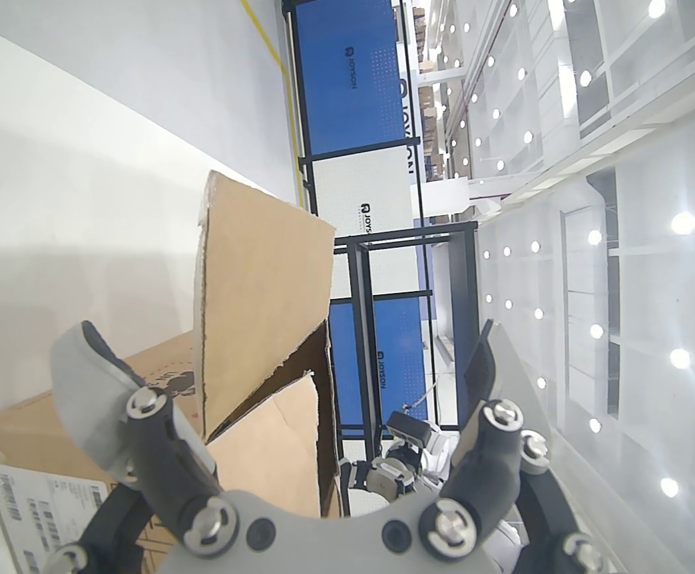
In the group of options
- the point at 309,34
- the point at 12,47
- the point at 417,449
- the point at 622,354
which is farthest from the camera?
the point at 622,354

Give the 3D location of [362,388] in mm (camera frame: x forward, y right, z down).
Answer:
(992, 48, 321)

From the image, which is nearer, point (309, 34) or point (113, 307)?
point (113, 307)

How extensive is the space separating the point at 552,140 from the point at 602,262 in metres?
1.712

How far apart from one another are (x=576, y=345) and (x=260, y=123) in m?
4.945

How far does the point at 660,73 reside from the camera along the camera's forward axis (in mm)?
3142

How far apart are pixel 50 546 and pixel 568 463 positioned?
587.2cm

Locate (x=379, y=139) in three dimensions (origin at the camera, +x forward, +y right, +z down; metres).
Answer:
(3.147, 0.301, -1.410)

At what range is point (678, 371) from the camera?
3627mm

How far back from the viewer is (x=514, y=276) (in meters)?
5.494

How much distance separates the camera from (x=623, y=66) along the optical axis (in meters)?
3.490

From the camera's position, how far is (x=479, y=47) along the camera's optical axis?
13.595ft

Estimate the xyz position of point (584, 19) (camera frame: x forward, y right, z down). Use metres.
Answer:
(3.696, 2.747, -3.104)

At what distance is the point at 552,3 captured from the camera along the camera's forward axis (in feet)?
12.549

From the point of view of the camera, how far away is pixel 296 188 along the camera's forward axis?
3.083m

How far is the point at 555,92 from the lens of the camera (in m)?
4.093

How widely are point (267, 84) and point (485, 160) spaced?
3569 millimetres

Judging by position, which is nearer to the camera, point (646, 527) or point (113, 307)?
point (113, 307)

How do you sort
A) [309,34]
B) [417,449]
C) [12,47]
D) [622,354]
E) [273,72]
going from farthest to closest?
[622,354]
[309,34]
[273,72]
[417,449]
[12,47]

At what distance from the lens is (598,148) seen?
372.1cm

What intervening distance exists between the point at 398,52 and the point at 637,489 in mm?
5900

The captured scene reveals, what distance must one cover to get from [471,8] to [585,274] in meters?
3.607

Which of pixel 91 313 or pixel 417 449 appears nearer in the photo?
pixel 91 313
